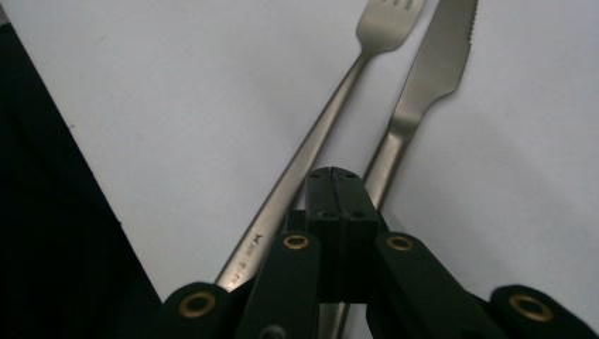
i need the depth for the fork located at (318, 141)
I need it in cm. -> 12.4cm
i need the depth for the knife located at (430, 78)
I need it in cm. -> 12.9cm
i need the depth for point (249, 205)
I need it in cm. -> 11.8cm
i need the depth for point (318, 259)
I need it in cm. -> 6.2cm
